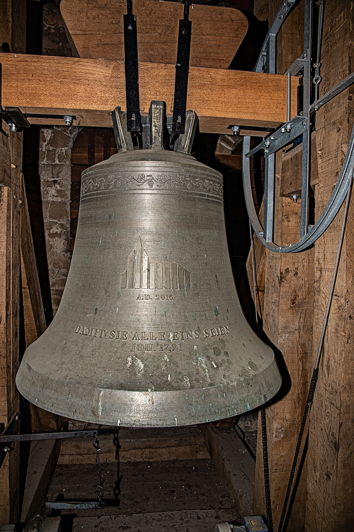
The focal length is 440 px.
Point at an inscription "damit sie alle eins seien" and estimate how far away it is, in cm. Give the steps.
Position in the image: (152, 334)
Edge pixels: (74, 331), (227, 333)
Size in pixels = √((227 - 74)² + (333 - 331)²) = 153 px
True size ≈ 61.8 cm
Depth = focal length × true size / size in pixels = 440 × 61.8 / 153 = 177.7 cm
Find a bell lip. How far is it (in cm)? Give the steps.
Position in the image: (149, 401)
Edge pixels: (28, 399), (277, 391)
Size in pixels = √((277 - 28)² + (399 - 391)²) = 249 px
True size ≈ 90.3 cm
Depth = focal length × true size / size in pixels = 440 × 90.3 / 249 = 159.6 cm
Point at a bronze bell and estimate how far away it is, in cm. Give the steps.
Position in the image: (148, 298)
Edge pixels: (146, 426), (156, 101)
Size in pixels = √((156 - 146)² + (426 - 101)²) = 325 px
True size ≈ 136.2 cm
Depth = focal length × true size / size in pixels = 440 × 136.2 / 325 = 184.4 cm
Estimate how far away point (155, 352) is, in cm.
171.3
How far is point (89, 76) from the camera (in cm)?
211.7
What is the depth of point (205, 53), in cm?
223.1
